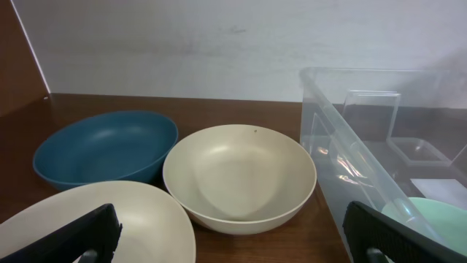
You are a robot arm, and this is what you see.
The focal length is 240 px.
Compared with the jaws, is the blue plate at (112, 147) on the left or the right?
For alignment with the blue plate at (112, 147), the direction of travel is left.
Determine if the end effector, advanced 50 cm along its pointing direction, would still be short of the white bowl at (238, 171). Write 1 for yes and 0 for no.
0
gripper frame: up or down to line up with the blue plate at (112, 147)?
In the tool frame, pointing straight at the blue plate at (112, 147) requires the gripper to move down.
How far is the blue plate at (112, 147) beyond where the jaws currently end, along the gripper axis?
Projected onto the approach axis, the distance from the fingertips to the blue plate at (112, 147) comes to 29.9 cm.
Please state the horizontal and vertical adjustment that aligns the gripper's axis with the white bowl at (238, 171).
To center the white bowl at (238, 171) on the tool axis, the gripper moves 0.7 cm right and 14.7 cm down.
